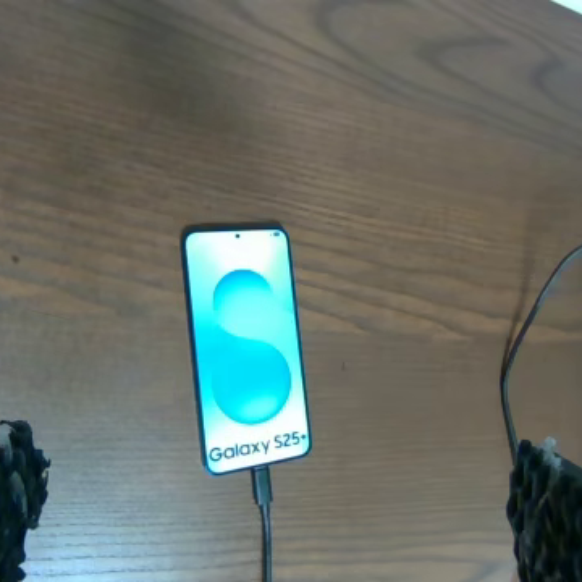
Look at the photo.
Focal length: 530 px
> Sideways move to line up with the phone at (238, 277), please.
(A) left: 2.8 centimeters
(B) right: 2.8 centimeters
A
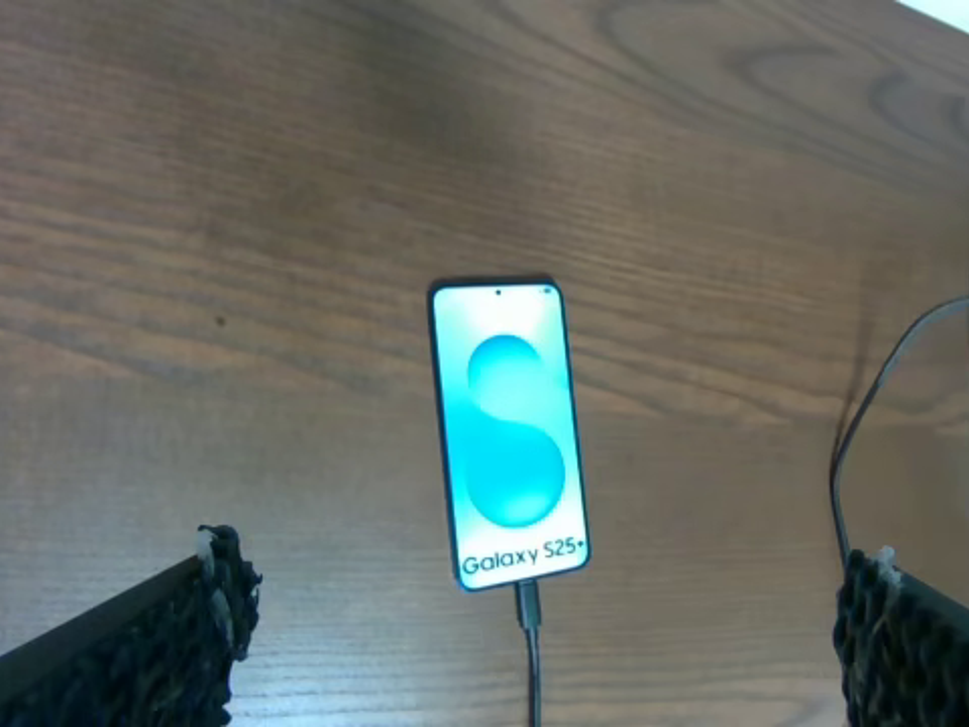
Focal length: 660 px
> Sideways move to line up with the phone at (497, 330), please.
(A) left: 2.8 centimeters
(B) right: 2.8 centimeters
A
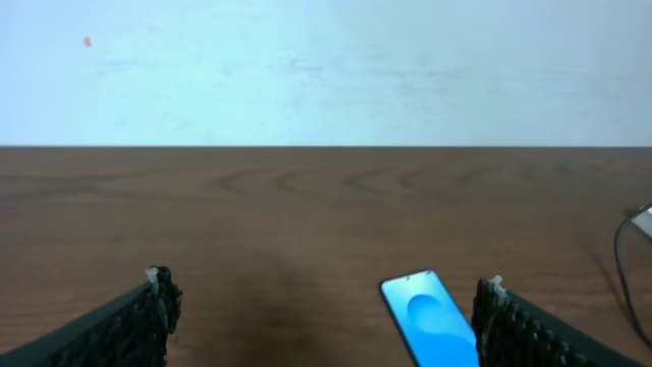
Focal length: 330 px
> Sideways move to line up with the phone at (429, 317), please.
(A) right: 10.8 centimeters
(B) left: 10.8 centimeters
A
